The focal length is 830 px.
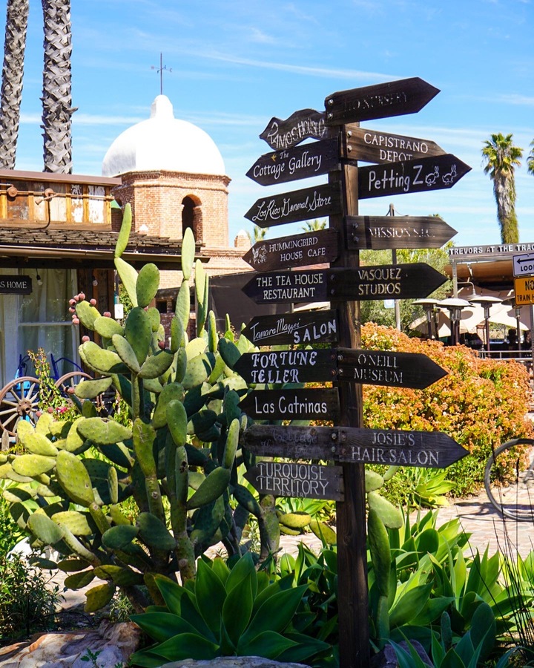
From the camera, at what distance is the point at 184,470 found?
4324 mm

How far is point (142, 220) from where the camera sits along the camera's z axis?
35.4m

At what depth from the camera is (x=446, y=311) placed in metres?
27.5

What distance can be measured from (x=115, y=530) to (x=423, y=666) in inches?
68.5

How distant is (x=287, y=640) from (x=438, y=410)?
6.05 meters

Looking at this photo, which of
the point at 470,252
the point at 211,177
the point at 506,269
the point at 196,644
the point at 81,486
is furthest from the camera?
the point at 211,177

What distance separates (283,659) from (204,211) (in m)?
33.4

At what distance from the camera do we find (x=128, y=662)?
4148 millimetres

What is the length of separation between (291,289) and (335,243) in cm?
35

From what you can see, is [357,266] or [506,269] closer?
[357,266]

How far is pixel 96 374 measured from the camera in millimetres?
12773

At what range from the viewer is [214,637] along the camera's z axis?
3.93 m

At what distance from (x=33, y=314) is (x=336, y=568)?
9530 mm

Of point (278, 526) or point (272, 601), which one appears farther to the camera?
point (278, 526)

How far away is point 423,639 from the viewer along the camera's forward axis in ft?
13.4

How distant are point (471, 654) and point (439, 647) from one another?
0.17m

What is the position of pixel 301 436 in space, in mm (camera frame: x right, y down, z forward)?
(170, 505, 4070)

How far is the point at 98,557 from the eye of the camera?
4.79 metres

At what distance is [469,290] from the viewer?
99.6 feet

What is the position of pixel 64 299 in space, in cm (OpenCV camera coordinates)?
(-327, -56, 1336)

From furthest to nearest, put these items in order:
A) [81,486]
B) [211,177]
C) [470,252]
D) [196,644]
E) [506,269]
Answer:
[211,177] → [506,269] → [470,252] → [81,486] → [196,644]

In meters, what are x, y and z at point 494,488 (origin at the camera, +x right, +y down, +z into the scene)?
(2.64, 1.79, 9.60)

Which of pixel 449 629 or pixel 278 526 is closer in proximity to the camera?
pixel 449 629
